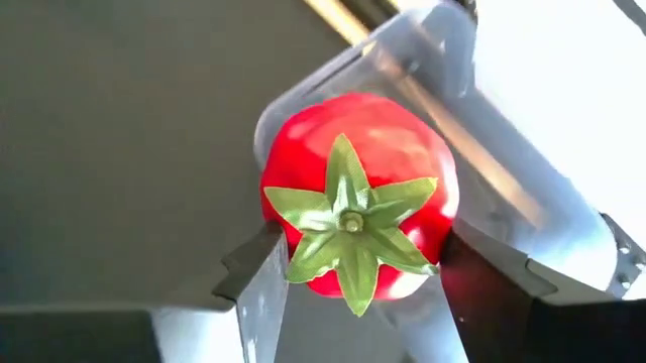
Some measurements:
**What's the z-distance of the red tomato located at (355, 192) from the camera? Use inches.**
3.4 inches

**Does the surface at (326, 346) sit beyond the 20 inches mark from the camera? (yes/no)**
no

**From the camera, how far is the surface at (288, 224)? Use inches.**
3.7 inches

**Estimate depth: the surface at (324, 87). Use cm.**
24.8 centimetres

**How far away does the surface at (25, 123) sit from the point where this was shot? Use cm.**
22.0 centimetres

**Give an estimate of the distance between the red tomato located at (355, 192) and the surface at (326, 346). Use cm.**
20.6 centimetres

